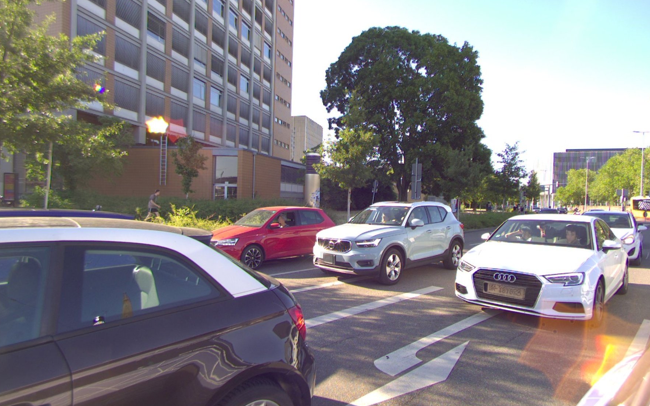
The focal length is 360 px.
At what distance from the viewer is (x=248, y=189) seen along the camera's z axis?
27.9 meters

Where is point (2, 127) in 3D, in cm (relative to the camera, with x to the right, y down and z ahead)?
(-720, -163, 792)

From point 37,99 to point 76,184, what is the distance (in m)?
20.8

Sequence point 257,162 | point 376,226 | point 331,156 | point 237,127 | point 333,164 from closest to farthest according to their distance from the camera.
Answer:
point 376,226
point 331,156
point 333,164
point 257,162
point 237,127

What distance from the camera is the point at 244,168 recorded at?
27.3m

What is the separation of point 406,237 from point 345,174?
825 cm

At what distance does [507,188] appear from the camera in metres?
33.2

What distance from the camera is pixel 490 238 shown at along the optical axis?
20.4 feet

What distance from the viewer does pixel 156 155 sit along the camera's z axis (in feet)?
93.1

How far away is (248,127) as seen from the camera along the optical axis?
51.8 meters

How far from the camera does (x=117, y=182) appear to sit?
2908cm

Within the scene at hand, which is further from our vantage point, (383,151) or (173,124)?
(173,124)

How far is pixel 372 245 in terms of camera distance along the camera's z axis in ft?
22.7

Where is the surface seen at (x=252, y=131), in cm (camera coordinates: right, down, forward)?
(-1059, -1011, 5326)

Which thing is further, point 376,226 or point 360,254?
point 376,226

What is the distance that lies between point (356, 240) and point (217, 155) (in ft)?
77.5

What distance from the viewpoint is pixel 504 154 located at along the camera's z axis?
1307 inches

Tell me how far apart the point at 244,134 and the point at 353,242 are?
4662 centimetres

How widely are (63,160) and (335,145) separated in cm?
2039

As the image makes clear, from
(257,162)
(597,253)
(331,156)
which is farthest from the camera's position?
(257,162)

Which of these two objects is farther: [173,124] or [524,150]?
[173,124]

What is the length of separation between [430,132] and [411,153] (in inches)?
118

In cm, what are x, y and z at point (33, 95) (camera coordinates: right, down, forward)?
(-629, -223, 768)
